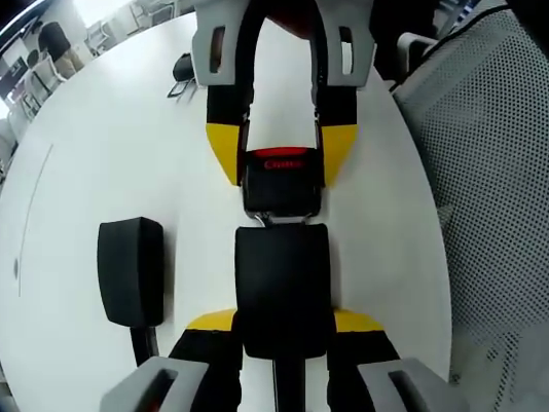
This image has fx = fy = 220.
Question: What's the distance from my viewpoint to the surface at (357, 81)?
Answer: roughly 0.099 m

Question: What distance is the surface at (404, 153) from the camera at?
Answer: roughly 0.158 m

Question: Say the depth of the surface at (456, 138).
Answer: roughly 0.134 m

Question: dist the surface at (456, 138) to the surface at (447, 122)?
Answer: roughly 0.018 m

Question: What's the as-the-crow-flies distance from the surface at (357, 81) to the surface at (175, 296)?
Answer: roughly 0.177 m

Question: Guess how far the surface at (175, 296) is from the lens.
Answer: roughly 0.131 m

Question: Give me the range from the camera to the surface at (337, 70).
Answer: roughly 0.097 m

